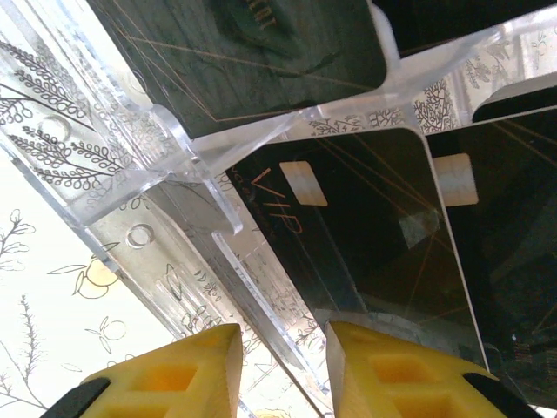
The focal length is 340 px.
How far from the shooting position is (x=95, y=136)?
9.3cm

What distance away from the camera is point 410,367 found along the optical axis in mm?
71

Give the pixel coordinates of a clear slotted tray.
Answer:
[174,218]

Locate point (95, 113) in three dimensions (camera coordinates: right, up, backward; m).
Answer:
(-0.051, 0.026, -0.092)

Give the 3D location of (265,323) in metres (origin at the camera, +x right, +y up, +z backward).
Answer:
(-0.006, -0.046, -0.136)

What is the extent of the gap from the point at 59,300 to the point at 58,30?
0.073 meters

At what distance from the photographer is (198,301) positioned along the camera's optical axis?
120mm

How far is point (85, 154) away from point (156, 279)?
44 mm

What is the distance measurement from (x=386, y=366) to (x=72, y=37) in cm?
10.9

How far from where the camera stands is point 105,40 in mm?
89

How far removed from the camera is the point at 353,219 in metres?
0.075

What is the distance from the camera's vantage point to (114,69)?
0.302 ft

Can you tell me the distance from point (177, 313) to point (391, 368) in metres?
0.074

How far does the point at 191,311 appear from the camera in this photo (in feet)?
0.391

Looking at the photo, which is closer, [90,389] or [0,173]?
[90,389]

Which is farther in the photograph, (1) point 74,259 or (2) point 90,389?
(1) point 74,259

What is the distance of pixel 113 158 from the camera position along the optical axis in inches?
3.80

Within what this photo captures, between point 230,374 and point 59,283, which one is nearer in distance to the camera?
point 230,374
